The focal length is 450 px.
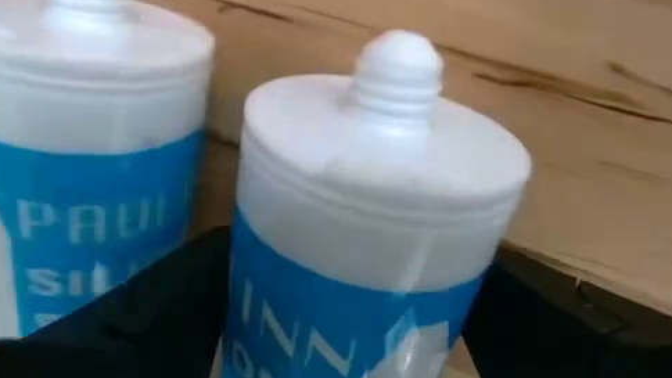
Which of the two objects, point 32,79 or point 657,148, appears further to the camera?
point 657,148

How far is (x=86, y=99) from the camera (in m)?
0.07

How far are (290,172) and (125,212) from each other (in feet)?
0.14

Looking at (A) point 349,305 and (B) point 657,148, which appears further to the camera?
(B) point 657,148

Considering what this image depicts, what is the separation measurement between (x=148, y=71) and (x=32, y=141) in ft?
0.08

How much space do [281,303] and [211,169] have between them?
60 millimetres

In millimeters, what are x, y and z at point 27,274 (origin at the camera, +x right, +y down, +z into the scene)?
(-63, 18, 88)

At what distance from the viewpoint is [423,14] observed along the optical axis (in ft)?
0.31

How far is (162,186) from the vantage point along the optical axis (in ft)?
0.30

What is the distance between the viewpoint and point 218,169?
0.12m

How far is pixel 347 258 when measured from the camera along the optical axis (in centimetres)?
6.9

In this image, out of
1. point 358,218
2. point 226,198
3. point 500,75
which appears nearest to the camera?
point 358,218

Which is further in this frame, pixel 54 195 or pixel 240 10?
pixel 240 10

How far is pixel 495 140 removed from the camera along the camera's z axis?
8.1cm

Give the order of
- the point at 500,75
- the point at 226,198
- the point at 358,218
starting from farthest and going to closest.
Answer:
the point at 226,198 > the point at 500,75 > the point at 358,218

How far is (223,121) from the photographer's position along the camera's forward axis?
0.12 metres

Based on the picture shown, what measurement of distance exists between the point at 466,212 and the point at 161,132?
0.06 m

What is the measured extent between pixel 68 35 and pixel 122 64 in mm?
12

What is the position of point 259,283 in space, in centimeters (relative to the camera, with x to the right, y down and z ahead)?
(-1.3, 1.6, 7.7)

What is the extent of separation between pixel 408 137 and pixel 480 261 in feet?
0.08

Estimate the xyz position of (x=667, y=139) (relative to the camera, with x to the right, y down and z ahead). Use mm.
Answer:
(68, -10, 97)

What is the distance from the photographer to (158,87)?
0.260ft

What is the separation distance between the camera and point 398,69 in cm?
7.1
